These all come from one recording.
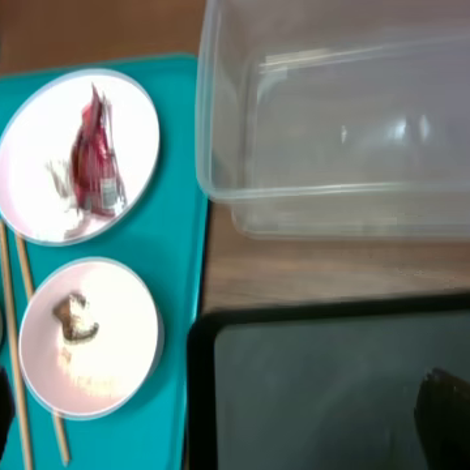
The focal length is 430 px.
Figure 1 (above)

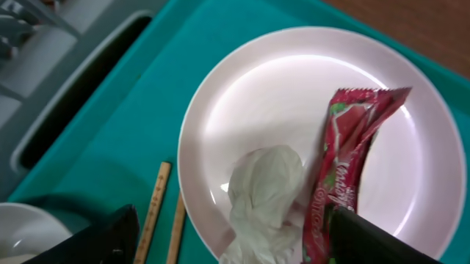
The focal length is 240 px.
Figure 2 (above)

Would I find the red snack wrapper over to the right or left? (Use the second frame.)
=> right
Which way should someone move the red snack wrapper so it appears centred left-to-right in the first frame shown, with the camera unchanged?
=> right
